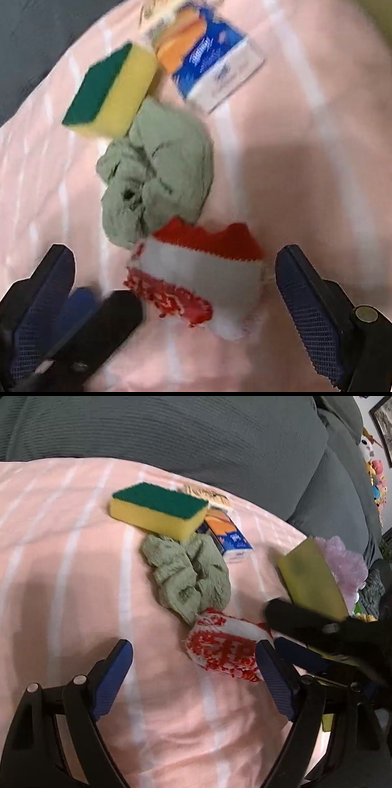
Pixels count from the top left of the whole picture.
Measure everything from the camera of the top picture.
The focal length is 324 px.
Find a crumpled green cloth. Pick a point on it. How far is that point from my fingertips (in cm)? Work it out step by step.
Where the fingertips would meet: at (177, 251), depth ≈ 12.9 cm
Crumpled green cloth: at (156, 171), depth ≈ 19.0 cm
Forward = object depth - fingertip depth = 19.0 - 12.9 = 6.1 cm
Right of the fingertips ≈ -1.2 cm
Down from the fingertips ≈ -3.1 cm
Distance = √(forward² + right² + down²) = √(6.1² + (-1.2)² + (-3.1)²) = 6.9 cm
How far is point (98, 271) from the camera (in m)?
0.207
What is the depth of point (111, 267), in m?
0.201
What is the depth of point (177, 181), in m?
0.181
